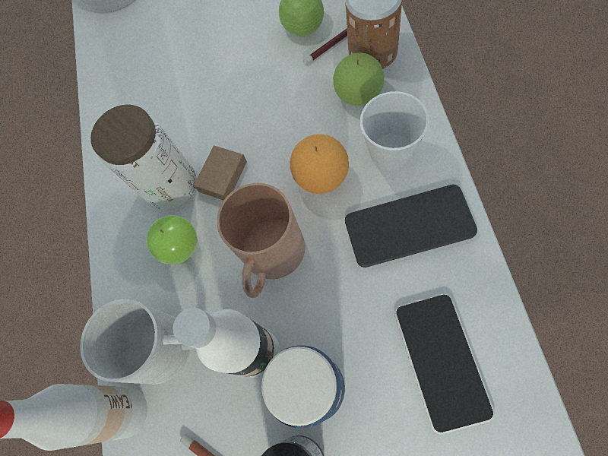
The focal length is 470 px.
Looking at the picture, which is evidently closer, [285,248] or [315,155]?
[285,248]

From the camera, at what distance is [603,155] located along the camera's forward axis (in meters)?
1.321

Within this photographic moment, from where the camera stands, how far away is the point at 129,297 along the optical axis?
0.634 meters

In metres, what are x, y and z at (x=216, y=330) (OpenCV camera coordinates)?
(-0.072, 0.085, 0.390)

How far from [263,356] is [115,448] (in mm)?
238

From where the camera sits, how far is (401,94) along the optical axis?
23.42 inches

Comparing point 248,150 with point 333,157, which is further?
point 248,150

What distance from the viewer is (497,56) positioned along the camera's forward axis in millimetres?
1472

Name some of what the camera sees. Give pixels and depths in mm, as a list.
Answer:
- cup (394, 128): 653 mm
- pen (325, 47): 721 mm
- bottle (226, 341): 416 mm
- phone (443, 364): 547 mm

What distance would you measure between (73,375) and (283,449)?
1073 mm

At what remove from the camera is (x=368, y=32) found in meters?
0.627

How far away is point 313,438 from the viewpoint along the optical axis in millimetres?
546

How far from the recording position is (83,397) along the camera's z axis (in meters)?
0.463

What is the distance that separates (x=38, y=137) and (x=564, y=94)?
1688 mm

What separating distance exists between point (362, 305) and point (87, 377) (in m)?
1.023

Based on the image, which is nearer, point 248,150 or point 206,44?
point 248,150

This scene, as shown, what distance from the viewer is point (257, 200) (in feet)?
1.894

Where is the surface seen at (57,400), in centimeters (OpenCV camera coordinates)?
(-22.8, 16.0, 43.6)
